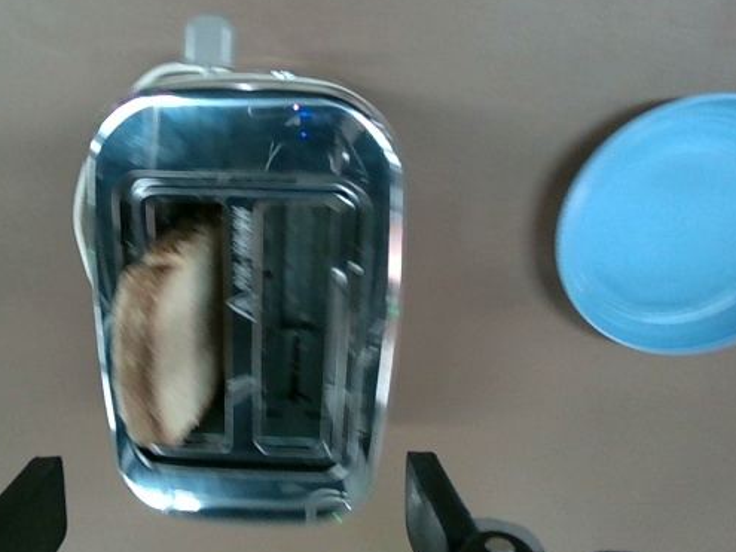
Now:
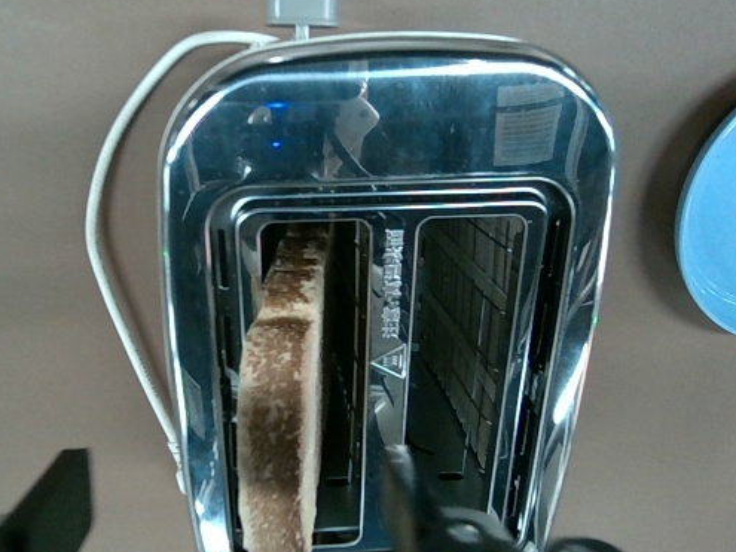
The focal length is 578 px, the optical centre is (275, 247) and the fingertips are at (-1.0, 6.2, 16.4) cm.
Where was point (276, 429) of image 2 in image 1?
[137, 331]
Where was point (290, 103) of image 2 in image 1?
[169, 118]
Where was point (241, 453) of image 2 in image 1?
[116, 346]
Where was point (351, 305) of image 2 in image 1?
[222, 265]
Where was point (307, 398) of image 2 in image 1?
[165, 316]
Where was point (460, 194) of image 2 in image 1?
[286, 187]
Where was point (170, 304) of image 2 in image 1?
[92, 252]
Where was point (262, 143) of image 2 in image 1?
[150, 144]
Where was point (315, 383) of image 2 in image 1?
[190, 317]
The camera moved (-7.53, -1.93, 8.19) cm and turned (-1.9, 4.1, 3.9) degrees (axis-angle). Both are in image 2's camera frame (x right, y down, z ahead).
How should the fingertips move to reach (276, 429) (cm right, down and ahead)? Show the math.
In image 1: (137, 331)
Lens distortion: small
With the camera's turn undone = (137, 331) rotated by (1.9, -4.1, -3.9) degrees = (99, 324)
Shift in x = 99 − 276 = -177 px
Pixels from centre = 99 − 275 = -176 px
Depth = (focal length × move right − pixels from centre × move ahead) ÷ shift = (578 × (-7.53) − (-176) × 8.19) ÷ (-177) = (-4352.34 − (-1441.44)) ÷ (-177) = -2910.9 ÷ (-177) = 16.4 cm
Right of the camera = (x − centre x) × depth ÷ focal length = (276 − 275) × 16.4 ÷ 578 = 0.0 cm
Down from the camera = (y − centre y) × depth ÷ focal length = (429 − 247) × 16.4 ÷ 578 = 5.2 cm
Offset = (right, down, depth) − fingertips = (0.0, 5.2, 16.4) − (-1.0, 6.2, 16.4) = (1.0, -1.0, 0.0) cm
Between the fingers? maybe
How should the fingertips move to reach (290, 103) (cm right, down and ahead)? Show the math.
In image 1: (169, 118)
Lens distortion: small
With the camera's turn undone = (169, 118) rotated by (1.9, -4.1, -3.9) degrees = (115, 105)
Shift in x = 115 − 290 = -175 px
Pixels from centre = 115 − 275 = -160 px
Depth = (focal length × move right − pixels from centre × move ahead) ÷ shift = (578 × (-7.53) − (-160) × 8.19) ÷ (-175) = (-4352.34 − (-1310.4)) ÷ (-175) = -3041.94 ÷ (-175) = 17.4 cm
Right of the camera = (x − centre x) × depth ÷ focal length = (290 − 275) × 17.4 ÷ 578 = 0.5 cm
Down from the camera = (y − centre y) × depth ÷ focal length = (103 − 247) × 17.4 ÷ 578 = -4.3 cm
Offset = (right, down, depth) − fingertips = (0.5, -4.3, 17.4) − (-1.0, 6.2, 16.4) = (1.5, -10.5, 1.0) cm
Between the fingers? no
